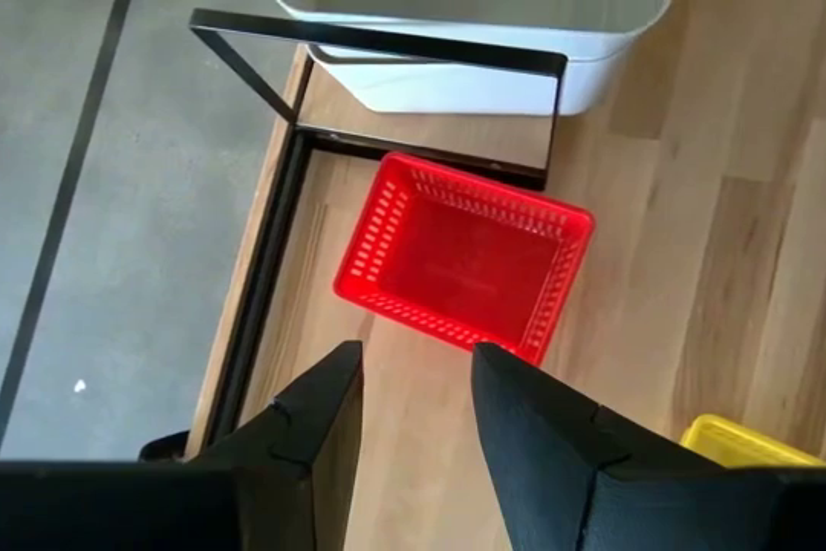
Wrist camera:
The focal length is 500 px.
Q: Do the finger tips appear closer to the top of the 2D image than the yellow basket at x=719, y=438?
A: Yes
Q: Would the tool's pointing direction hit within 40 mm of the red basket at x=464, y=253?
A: No
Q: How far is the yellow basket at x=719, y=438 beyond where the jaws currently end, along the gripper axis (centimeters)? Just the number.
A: 17.0
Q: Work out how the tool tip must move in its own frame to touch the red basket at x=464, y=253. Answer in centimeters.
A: right: 5.4, down: 5.8, forward: 27.9
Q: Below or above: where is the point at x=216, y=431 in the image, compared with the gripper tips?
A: Below
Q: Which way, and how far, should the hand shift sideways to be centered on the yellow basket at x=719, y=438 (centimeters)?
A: right: 21.0
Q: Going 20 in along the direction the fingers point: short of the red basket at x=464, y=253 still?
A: No
